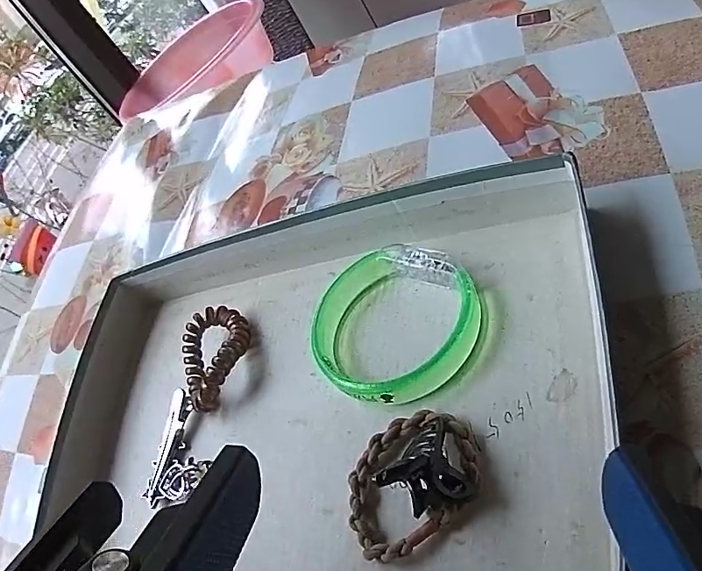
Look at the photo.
Operator: What's the distance from my viewpoint to point 549,19, in centimetres?
Robot: approximately 33.3 centimeters
Operator: What's the range from the camera to point 287,537, in centimetres?
Robot: approximately 20.7 centimeters
Operator: How far does the camera sit from point 535,358, in centimetres?
Robot: approximately 19.9 centimeters
Operator: For this image, determine the depth of point 443,135. I need it in centimetres.
Robot: approximately 30.8 centimeters
Operator: In terms of depth, which comes first from the camera: point 492,212 or point 648,377?
Robot: point 648,377
Operator: Estimate the camera's range to point 664,505. I need it in centimetres.
Robot: approximately 7.7 centimeters
